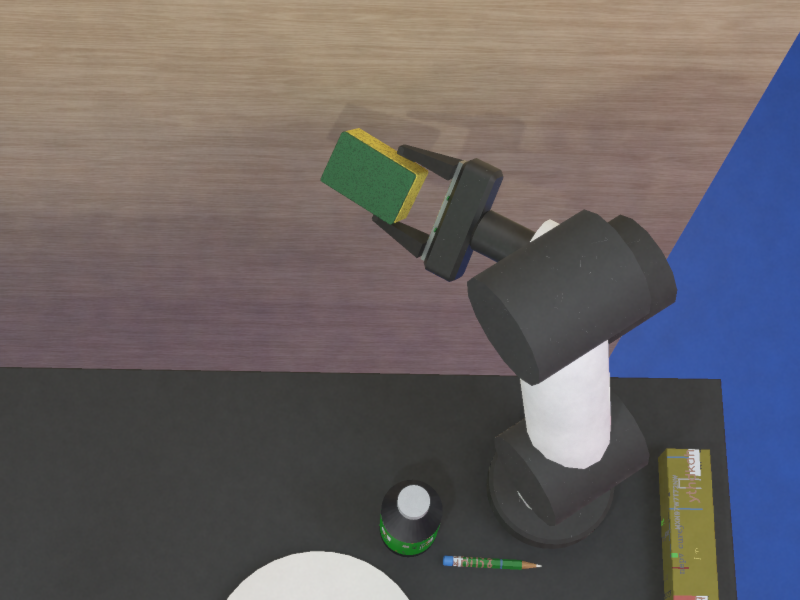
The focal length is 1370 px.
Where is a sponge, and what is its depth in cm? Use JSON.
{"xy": [373, 175], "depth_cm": 131.7}
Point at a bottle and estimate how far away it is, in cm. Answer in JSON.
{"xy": [410, 518], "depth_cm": 127.7}
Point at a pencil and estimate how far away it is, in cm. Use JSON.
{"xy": [487, 563], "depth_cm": 138.7}
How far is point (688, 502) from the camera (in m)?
1.38
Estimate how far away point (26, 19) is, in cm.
124.9
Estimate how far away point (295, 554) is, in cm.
137.7
